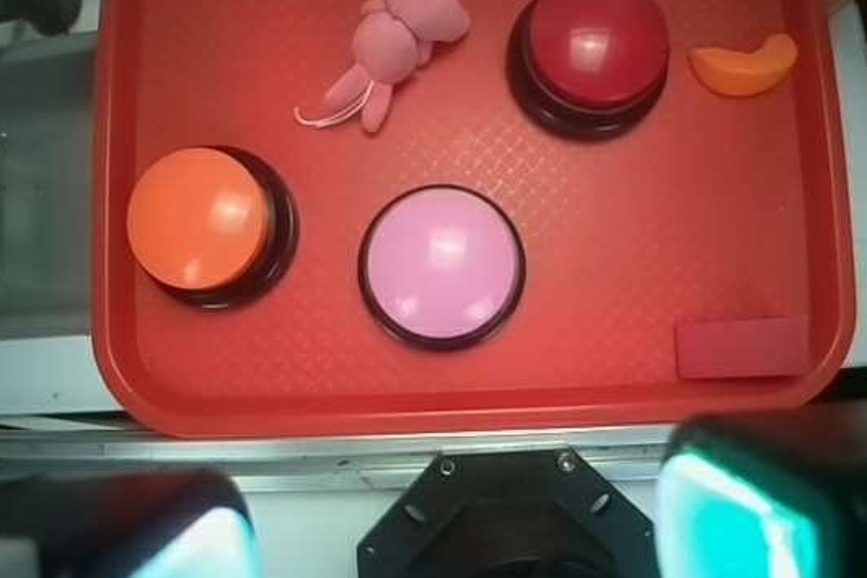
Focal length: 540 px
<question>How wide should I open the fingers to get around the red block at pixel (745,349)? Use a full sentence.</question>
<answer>Edge to edge, the red block at pixel (745,349) spans 0.030 m.</answer>
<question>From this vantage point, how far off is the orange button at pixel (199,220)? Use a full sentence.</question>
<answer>The range from the camera to the orange button at pixel (199,220) is 0.257 m.</answer>
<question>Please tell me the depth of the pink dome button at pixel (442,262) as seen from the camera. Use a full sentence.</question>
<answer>The depth of the pink dome button at pixel (442,262) is 0.260 m.</answer>
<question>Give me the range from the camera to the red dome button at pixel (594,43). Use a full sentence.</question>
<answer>From where the picture was taken, the red dome button at pixel (594,43) is about 0.264 m away.</answer>
